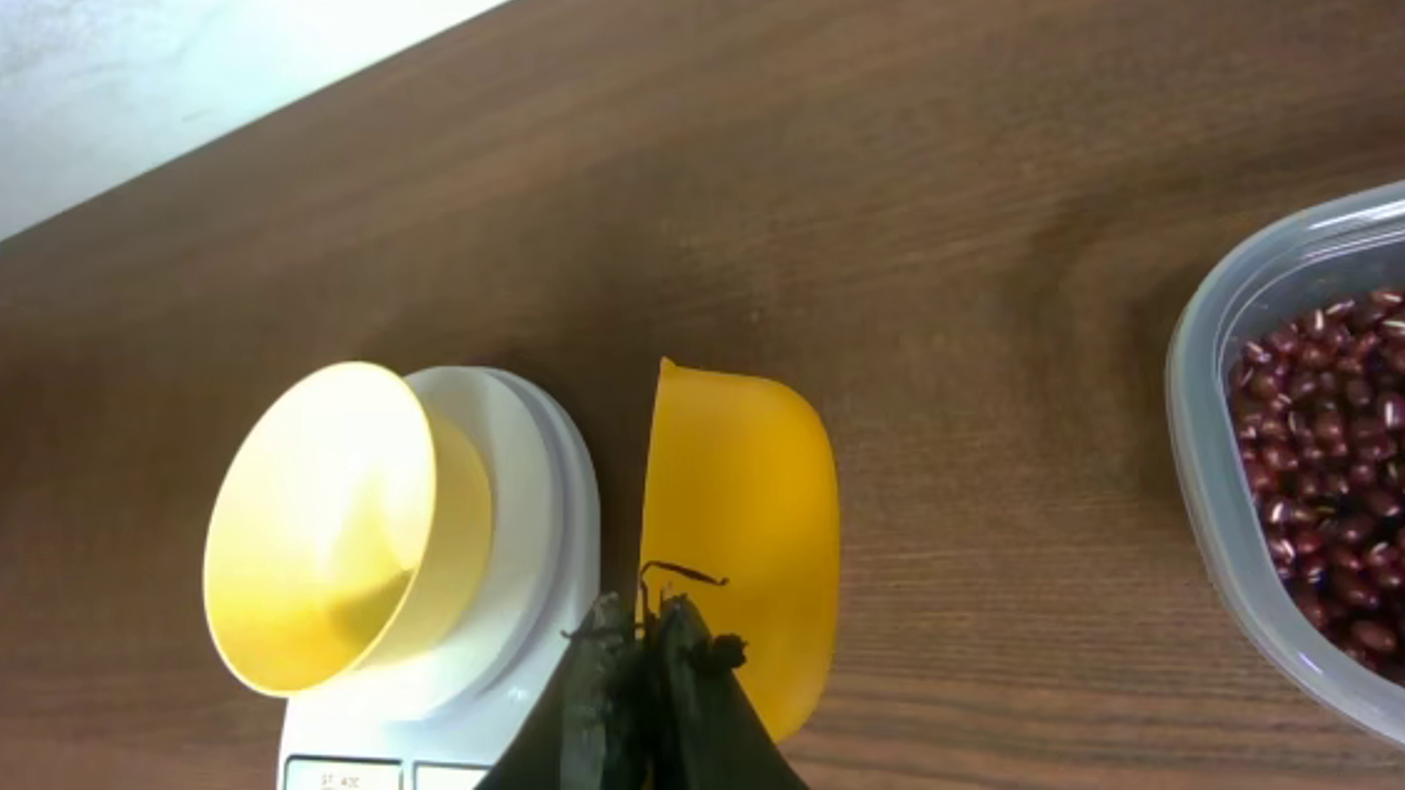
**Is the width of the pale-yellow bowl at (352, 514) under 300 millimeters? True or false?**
true

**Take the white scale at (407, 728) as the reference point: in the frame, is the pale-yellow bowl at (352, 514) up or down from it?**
up

